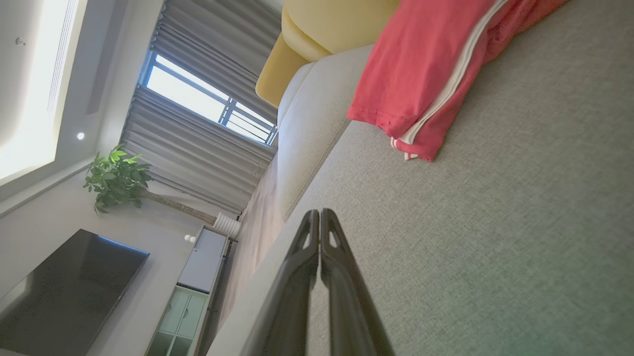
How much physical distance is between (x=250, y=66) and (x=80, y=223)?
2744 millimetres

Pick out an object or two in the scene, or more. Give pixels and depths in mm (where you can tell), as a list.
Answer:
- potted plant (116, 173): 2842 mm
- dark screen (64, 291): 1901 mm
- curtained window (197, 98)

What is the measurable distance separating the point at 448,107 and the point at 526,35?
0.073 meters

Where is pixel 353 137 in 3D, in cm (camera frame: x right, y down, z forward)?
(5.3, -8.8, 35.5)

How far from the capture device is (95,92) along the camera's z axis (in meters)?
2.931

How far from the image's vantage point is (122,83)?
10.183ft

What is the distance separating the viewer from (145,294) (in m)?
2.344

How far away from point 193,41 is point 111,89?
1272 mm

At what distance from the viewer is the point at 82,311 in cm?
186.8

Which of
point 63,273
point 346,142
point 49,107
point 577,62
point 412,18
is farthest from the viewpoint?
point 49,107

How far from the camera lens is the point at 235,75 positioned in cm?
329.7

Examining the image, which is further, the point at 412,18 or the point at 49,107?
the point at 49,107

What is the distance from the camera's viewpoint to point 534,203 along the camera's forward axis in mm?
123

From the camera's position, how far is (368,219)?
0.740ft

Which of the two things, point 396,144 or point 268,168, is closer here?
point 396,144

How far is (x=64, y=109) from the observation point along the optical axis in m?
2.564

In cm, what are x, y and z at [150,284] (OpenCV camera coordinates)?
(-171.3, 88.9, 245.9)

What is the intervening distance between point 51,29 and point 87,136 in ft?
4.963
